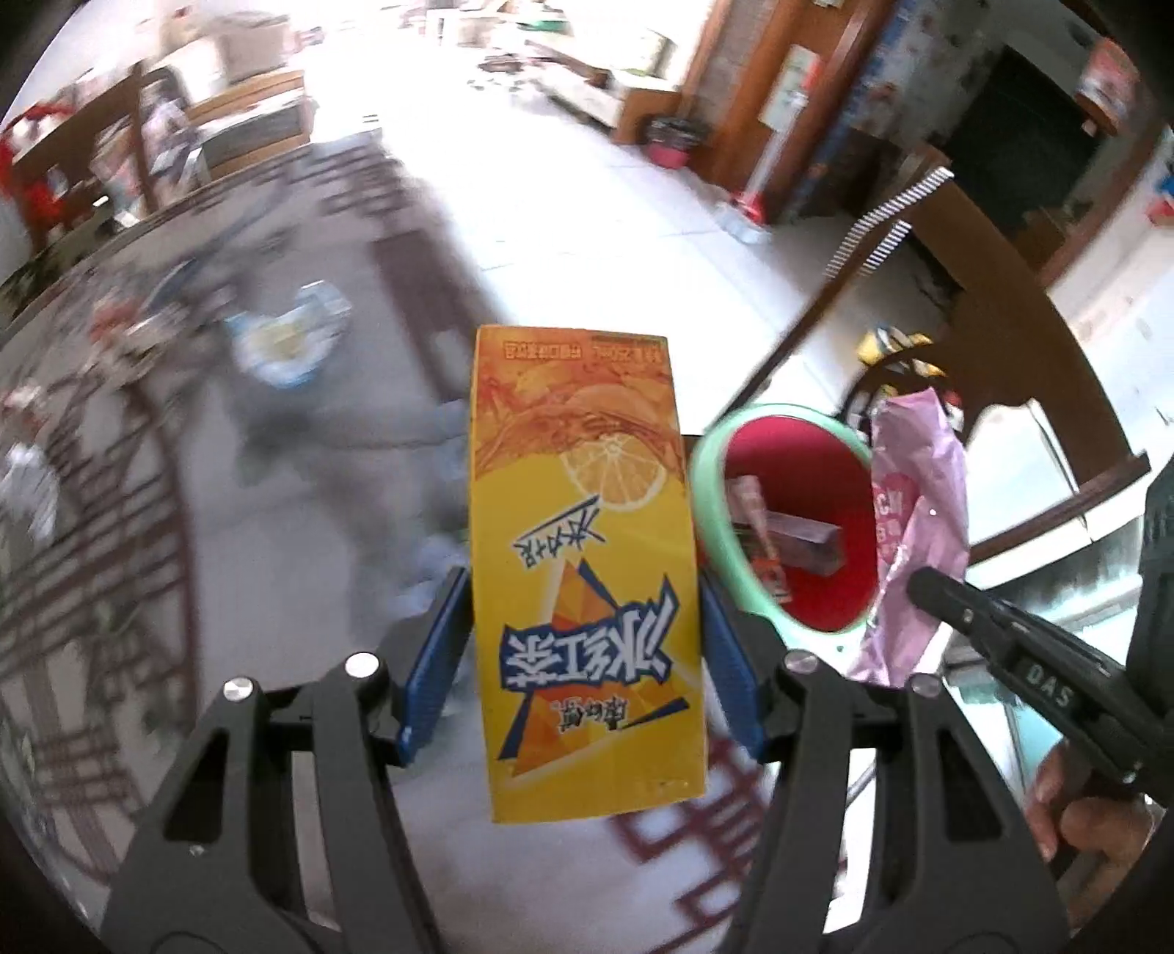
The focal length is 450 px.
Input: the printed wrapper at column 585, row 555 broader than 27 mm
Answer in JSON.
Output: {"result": true}
